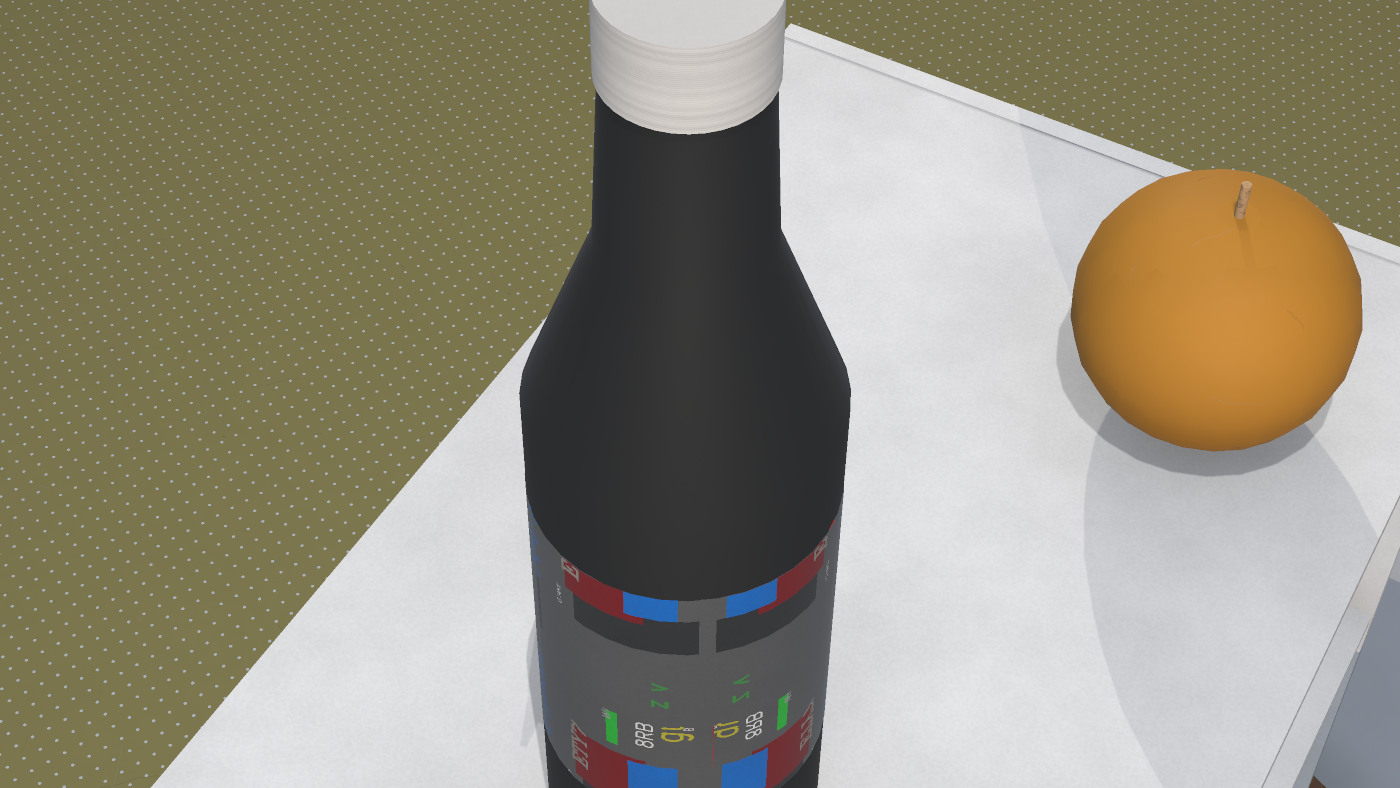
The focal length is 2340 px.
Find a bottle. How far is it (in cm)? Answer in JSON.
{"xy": [685, 428], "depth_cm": 39.4}
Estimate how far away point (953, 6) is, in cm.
264.8
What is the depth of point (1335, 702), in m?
0.78
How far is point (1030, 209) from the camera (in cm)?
65.2
